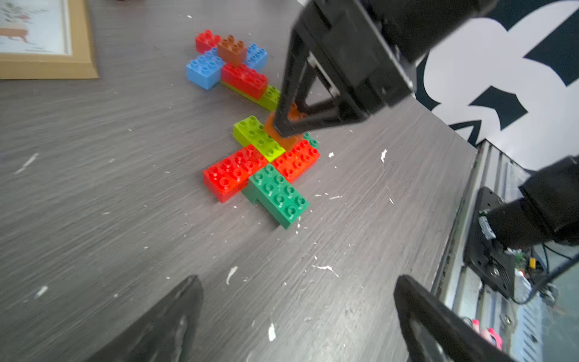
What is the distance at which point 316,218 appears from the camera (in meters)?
0.257

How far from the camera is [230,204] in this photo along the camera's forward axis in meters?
0.230

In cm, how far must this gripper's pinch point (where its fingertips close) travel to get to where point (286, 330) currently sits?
12.3

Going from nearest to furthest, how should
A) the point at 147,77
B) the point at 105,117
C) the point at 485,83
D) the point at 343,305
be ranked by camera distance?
the point at 343,305 → the point at 105,117 → the point at 147,77 → the point at 485,83

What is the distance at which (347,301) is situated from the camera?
216 millimetres

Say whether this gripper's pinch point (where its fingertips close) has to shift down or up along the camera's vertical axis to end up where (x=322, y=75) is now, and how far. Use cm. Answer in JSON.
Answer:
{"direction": "up", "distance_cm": 10.6}

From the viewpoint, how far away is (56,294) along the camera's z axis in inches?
5.92

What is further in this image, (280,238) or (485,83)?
(485,83)

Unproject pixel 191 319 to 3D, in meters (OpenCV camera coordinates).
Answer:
(-0.045, 0.059, 0.087)

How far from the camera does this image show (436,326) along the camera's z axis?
6.5 centimetres

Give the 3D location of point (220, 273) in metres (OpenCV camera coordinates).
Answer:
(-0.070, 0.088, 0.192)

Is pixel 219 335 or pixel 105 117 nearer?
pixel 219 335

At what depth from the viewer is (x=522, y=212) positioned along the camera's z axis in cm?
29.2

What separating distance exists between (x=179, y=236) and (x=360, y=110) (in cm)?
19.3

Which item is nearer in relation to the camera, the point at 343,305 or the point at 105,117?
the point at 343,305

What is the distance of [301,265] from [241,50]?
0.948 ft

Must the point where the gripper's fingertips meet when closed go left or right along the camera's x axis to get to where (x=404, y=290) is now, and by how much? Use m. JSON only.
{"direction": "right", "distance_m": 0.045}

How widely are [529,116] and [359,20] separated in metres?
0.663

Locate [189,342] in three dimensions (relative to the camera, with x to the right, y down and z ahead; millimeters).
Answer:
(-45, 67, 86)

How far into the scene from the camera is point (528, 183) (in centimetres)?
29.0

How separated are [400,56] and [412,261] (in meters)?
0.254

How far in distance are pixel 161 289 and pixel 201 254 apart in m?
0.039

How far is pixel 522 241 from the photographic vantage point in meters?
0.301

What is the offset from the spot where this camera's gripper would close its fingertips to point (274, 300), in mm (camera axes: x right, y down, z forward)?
(-19, 63, 100)

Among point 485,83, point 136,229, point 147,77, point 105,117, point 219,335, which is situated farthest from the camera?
point 485,83

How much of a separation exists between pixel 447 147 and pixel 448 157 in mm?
37

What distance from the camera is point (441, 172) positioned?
1.333 ft
